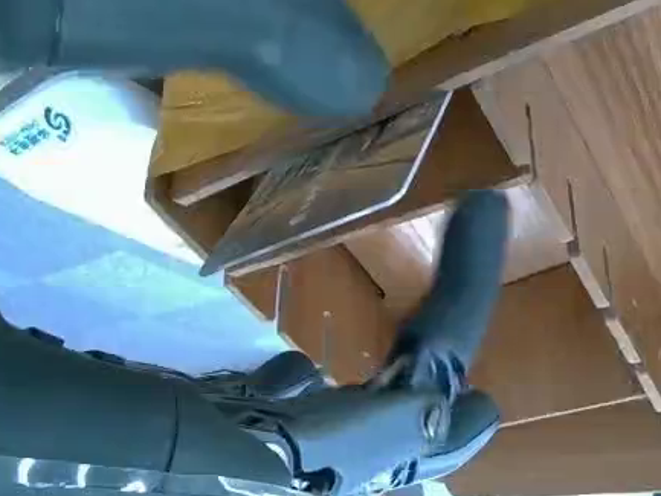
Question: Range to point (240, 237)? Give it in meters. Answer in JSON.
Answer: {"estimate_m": 0.158}

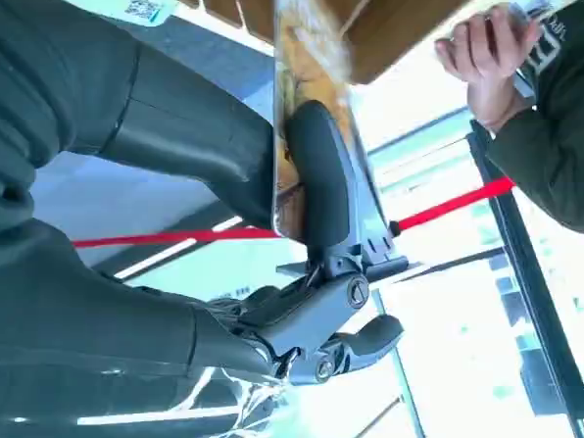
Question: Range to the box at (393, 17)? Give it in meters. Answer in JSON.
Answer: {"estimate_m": 0.243}

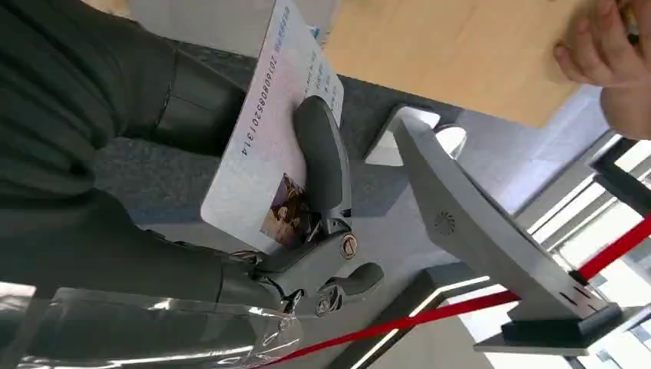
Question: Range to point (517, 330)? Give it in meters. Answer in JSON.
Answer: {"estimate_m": 0.975}

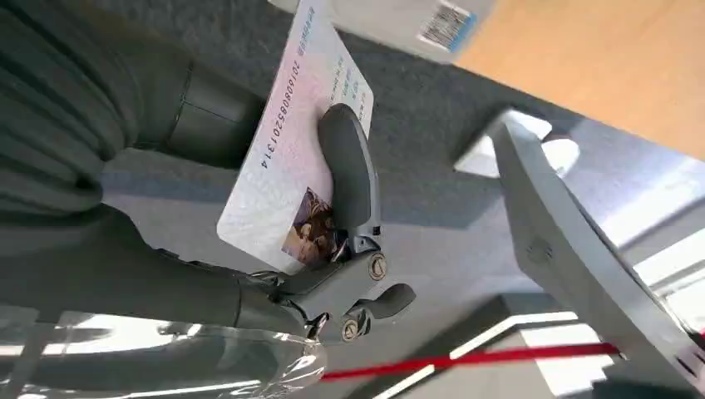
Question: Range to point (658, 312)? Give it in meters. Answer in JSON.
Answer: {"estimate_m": 1.026}

